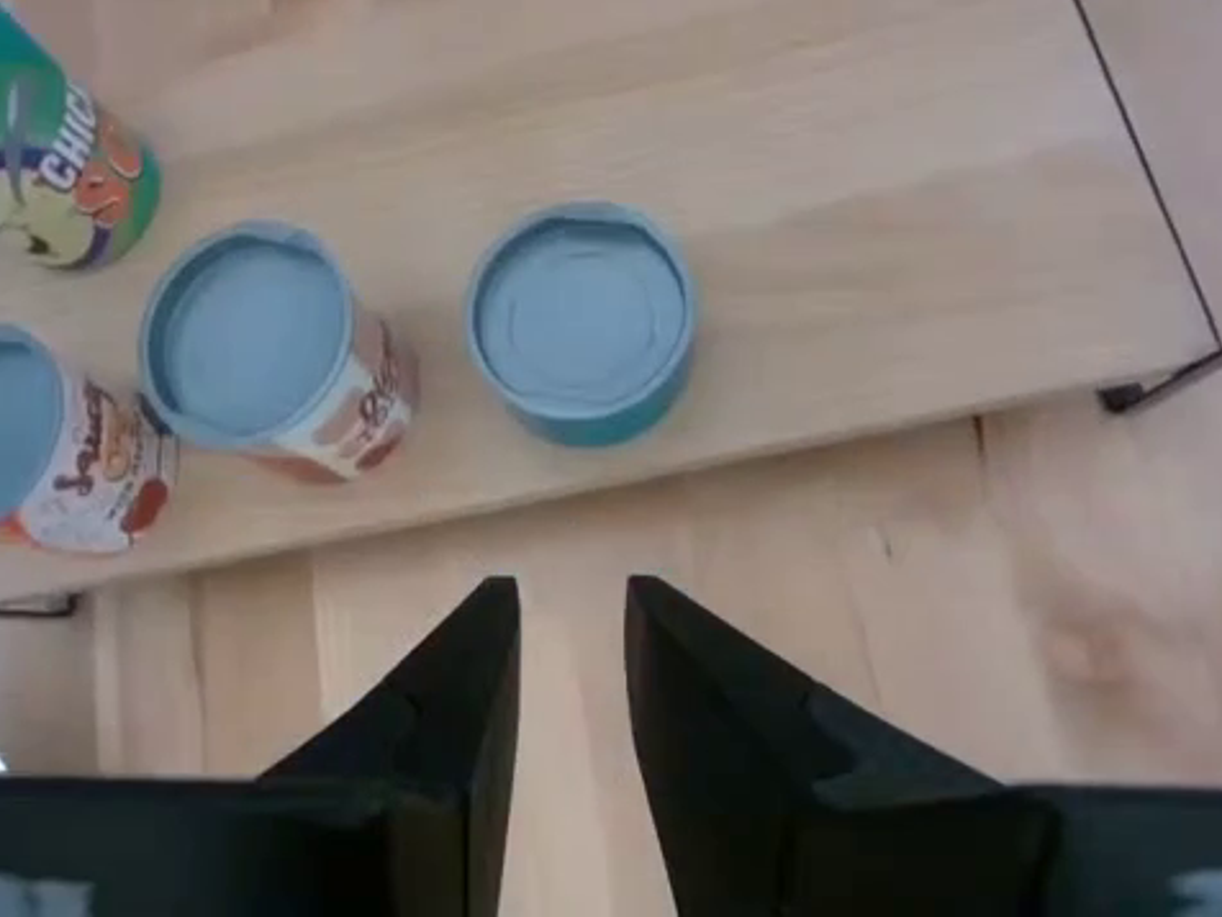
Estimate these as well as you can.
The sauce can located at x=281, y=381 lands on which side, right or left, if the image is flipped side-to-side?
right
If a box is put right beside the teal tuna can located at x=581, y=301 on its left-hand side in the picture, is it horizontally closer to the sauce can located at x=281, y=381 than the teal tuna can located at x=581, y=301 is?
yes
